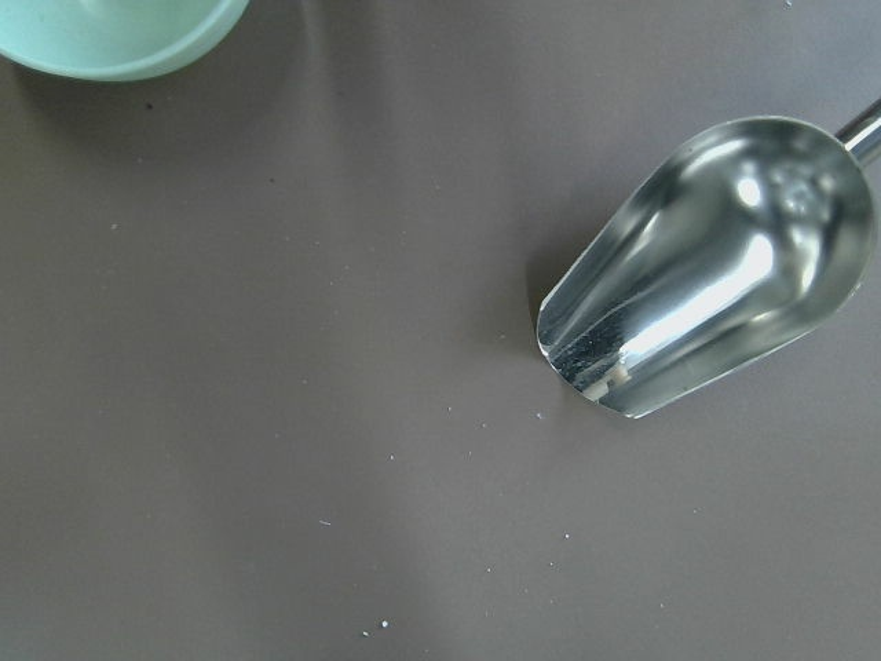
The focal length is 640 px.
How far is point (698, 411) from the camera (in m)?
0.311
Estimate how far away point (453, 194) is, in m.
0.299
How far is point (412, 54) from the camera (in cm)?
29.2
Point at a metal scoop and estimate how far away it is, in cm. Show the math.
Position in the image: (716, 274)
Opposite edges: (674, 153), (773, 350)
Apparent size = sqrt((773 - 674)**2 + (350 - 153)**2) = 220 px
Real size ~ 9.9 cm
Depth = focal length * real size / apparent size = 640 * 9.9 / 220 = 28.8 cm
